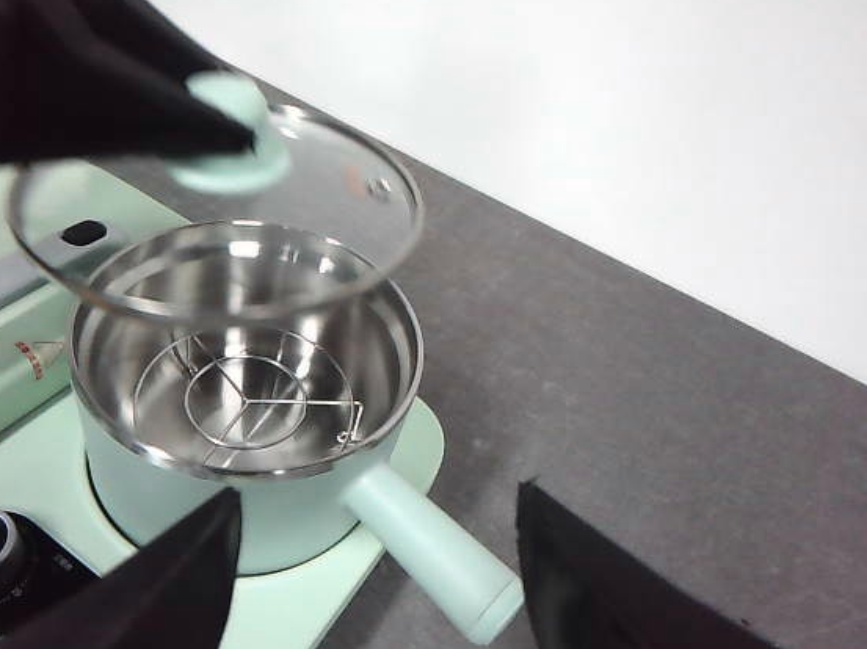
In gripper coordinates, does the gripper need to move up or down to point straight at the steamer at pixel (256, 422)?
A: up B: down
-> B
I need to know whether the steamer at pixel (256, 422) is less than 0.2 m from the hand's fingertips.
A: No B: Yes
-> A
